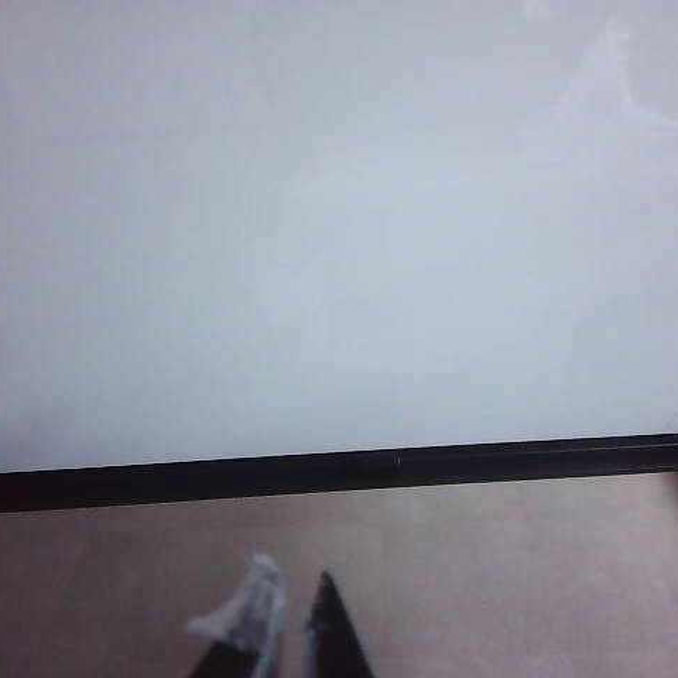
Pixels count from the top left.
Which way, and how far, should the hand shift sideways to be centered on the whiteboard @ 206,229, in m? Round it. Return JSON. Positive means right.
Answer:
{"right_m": -0.09}
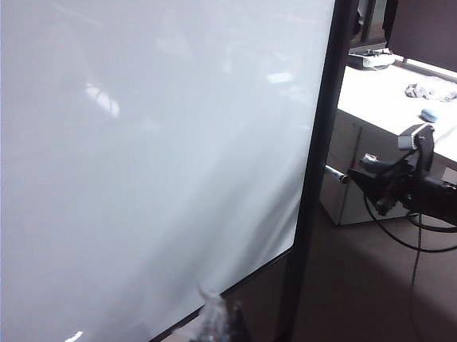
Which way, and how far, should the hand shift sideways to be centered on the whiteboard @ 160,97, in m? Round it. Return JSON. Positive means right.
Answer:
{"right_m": -0.10}
